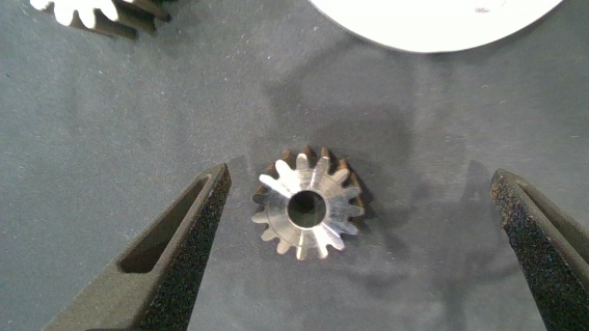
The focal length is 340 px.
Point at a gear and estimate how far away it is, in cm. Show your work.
Position in the image: (305, 195)
Endpoints: (279, 240), (344, 161)
Span in pixels = √((344 - 279)² + (240 - 161)²) = 102 px
Physical span ≈ 3.9 cm
Depth = focal length · physical span / span in pixels = 340 · 3.9 / 102 = 13.0 cm
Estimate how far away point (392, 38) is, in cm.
12.8
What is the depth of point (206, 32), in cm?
13.3
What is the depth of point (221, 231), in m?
0.155
